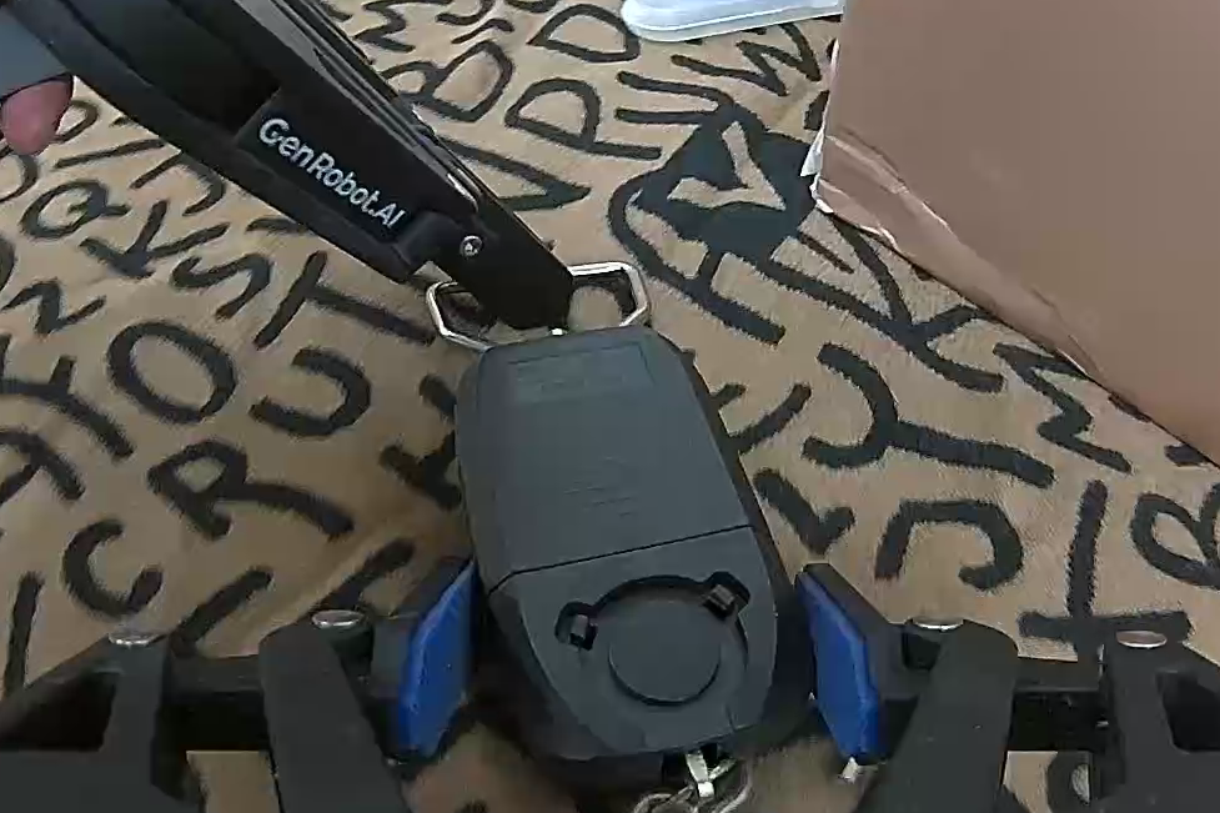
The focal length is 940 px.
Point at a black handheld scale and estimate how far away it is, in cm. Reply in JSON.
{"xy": [608, 522], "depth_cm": 13.2}
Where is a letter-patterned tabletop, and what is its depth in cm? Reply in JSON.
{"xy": [121, 493], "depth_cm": 17.7}
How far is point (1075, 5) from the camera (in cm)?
15.7
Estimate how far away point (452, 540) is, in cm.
17.6
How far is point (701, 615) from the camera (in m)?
0.124
